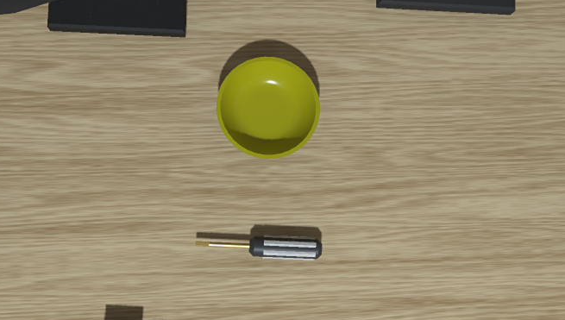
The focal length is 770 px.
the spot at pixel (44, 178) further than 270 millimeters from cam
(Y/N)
Y
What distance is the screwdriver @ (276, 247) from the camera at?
551 millimeters
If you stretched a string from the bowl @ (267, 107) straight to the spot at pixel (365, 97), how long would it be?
75 millimeters
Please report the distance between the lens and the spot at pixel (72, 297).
550 millimeters
